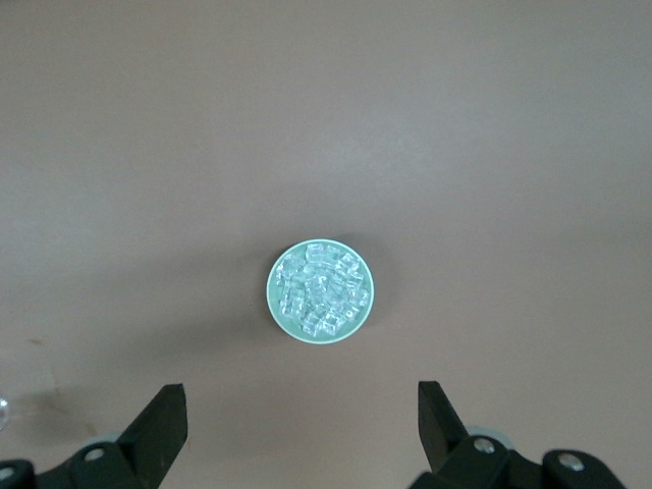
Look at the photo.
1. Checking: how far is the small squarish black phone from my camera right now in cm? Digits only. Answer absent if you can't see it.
absent
2. Estimate the real-world distance between the dish @ [277, 306] and the spot at pixel [9, 201]. I need it in cm. Digits only. Answer absent if you can't see it.
38.9
3. Distance from the spot at pixel [172, 99] to the spot at pixel [608, 159] in cm? Digits only.
58.9
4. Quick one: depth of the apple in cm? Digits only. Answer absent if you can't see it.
absent
